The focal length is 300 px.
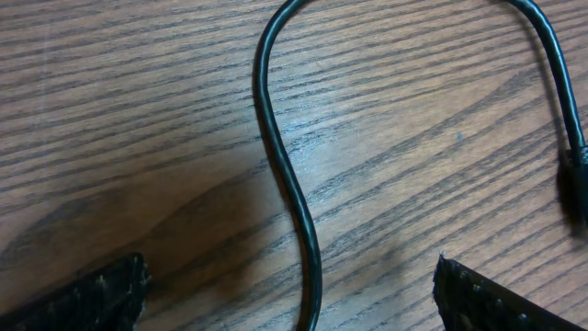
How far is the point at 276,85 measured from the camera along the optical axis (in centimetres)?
10.9

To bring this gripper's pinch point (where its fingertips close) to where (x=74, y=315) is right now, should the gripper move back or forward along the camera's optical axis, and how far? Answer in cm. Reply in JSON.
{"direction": "back", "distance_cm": 3.0}

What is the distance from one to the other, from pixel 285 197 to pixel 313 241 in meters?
0.019

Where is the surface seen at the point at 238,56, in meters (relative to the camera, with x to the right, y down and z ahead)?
(-0.020, -0.039, 0.106)

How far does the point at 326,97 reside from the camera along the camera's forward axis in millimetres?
112

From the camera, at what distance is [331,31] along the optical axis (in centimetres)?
11.3

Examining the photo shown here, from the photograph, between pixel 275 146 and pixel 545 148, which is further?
pixel 545 148

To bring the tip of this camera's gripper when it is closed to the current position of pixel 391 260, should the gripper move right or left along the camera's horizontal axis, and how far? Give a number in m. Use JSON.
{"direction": "right", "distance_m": 0.038}

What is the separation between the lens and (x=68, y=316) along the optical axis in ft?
0.208

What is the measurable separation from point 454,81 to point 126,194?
13.1 cm

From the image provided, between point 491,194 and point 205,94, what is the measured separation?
121 mm

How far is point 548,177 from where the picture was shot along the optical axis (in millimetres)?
129

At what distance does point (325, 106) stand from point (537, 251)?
0.365 feet

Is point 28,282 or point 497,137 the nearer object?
point 28,282

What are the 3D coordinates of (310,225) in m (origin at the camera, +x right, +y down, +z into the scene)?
(0.005, 0.021, 0.107)

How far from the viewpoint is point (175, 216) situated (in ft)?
0.331

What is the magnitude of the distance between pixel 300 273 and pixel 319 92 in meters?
0.067

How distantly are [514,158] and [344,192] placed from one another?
78 millimetres

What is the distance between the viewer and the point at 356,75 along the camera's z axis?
0.375ft

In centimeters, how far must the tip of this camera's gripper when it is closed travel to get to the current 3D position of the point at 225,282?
2.5

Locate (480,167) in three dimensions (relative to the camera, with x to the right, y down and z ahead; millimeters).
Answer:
(77, 1, 123)

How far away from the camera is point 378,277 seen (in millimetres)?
114

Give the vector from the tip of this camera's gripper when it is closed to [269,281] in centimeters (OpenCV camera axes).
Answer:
(-0.8, 0.8, 1.1)

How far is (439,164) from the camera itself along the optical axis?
12.0cm
